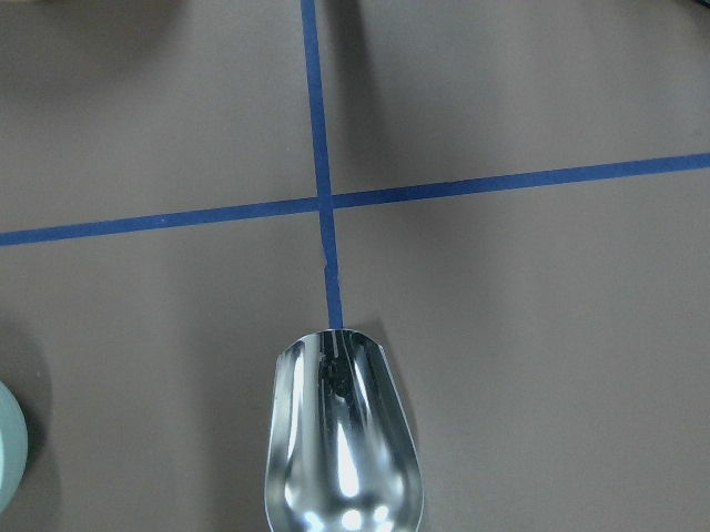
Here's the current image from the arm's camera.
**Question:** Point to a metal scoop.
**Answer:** [343, 443]

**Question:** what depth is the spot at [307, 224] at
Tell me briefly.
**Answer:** Approximately 14.4 inches.

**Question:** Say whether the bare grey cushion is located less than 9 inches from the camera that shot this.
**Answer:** I don't see the bare grey cushion anywhere in the frame.

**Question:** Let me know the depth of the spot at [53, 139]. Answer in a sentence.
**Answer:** Its depth is about 15.0 inches.

